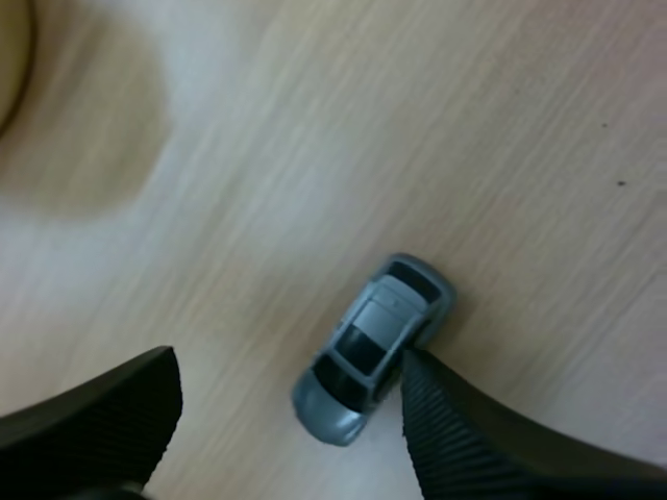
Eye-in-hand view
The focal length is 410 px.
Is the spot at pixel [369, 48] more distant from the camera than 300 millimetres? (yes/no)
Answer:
No.
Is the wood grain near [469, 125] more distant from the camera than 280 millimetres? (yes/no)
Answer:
No.
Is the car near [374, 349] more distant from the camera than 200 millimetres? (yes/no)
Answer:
No.
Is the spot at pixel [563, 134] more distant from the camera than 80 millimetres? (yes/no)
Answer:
Yes.
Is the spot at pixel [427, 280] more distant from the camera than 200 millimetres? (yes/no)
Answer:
No.
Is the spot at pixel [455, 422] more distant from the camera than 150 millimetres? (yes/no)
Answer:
No.
